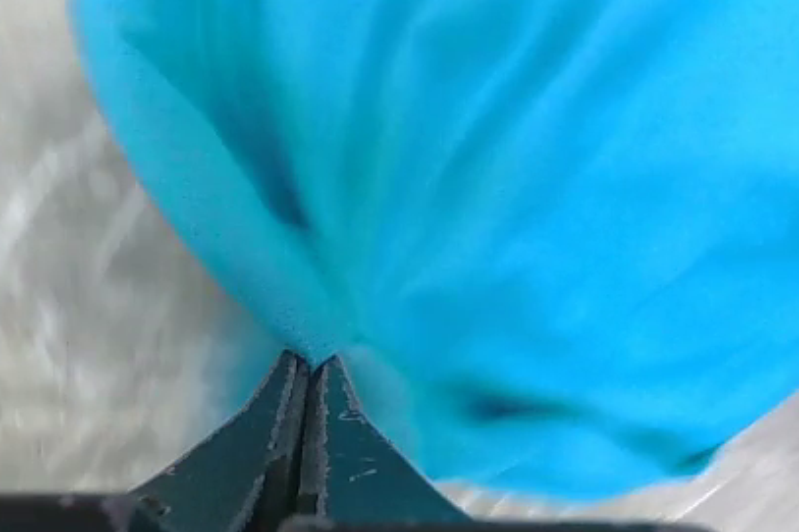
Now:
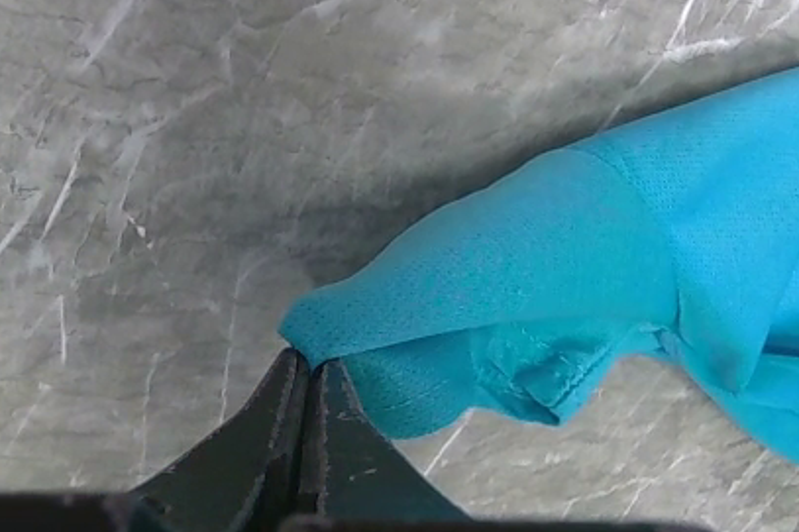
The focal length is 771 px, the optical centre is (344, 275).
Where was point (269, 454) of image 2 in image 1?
on the gripper
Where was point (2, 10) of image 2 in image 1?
out of view
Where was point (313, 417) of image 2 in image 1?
on the gripper
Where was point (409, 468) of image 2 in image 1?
on the gripper
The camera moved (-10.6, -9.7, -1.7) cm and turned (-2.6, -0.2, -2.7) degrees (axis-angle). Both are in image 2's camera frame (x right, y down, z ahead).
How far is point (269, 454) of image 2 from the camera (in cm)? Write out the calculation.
Same point in image 1: it moves with the camera, so can't triangulate
Estimated depth: about 9.3 cm
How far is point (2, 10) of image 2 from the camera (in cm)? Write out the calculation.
Same point in image 1: out of view, so can't triangulate
Estimated depth: about 17.4 cm
